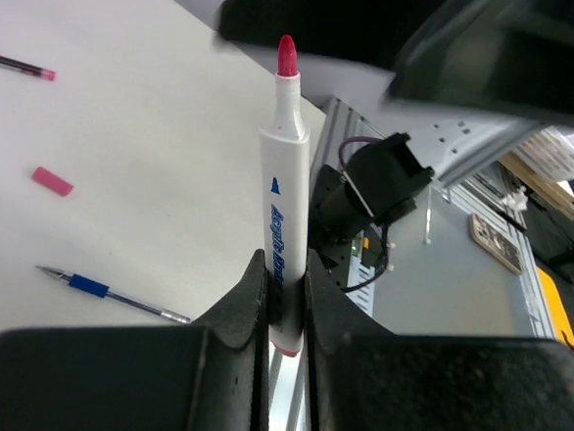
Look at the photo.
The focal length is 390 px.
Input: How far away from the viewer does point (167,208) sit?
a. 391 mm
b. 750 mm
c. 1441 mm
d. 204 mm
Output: a
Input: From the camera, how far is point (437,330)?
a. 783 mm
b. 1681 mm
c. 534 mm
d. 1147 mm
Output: c
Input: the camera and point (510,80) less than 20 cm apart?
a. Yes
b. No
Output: a
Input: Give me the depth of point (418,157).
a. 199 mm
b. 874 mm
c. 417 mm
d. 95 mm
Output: c
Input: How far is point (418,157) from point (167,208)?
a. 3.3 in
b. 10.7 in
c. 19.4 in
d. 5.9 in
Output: b
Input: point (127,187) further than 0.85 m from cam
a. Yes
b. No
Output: b
